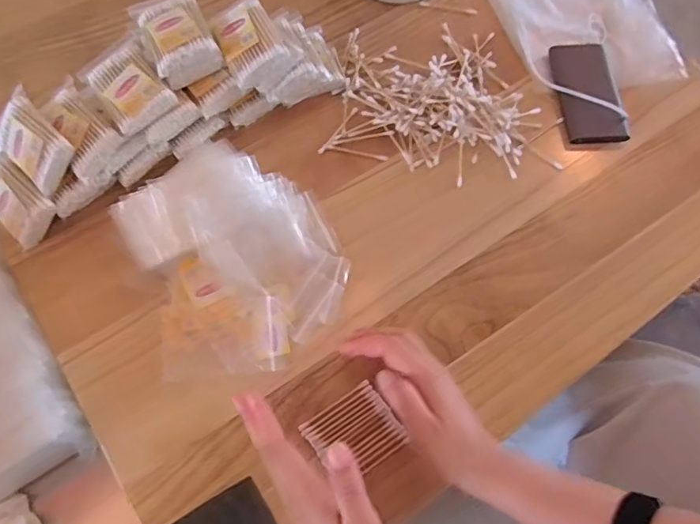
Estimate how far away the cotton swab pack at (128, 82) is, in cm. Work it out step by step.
Endpoints: (102, 54), (153, 123)
Actual span: about 8.0 cm
Span in pixels = sqrt((153 - 102)^2 + (123 - 54)^2) = 86 px
Focal length: about 520 px
Distance = focal length * actual span / span in pixels = 520 * 8.0 / 86 = 48.4 cm
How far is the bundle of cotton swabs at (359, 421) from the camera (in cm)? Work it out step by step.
Endpoints: (317, 457), (390, 407)
Actual span: about 7.6 cm
Span in pixels = sqrt((390 - 317)^2 + (457 - 407)^2) = 88 px
Distance = focal length * actual span / span in pixels = 520 * 7.6 / 88 = 44.9 cm
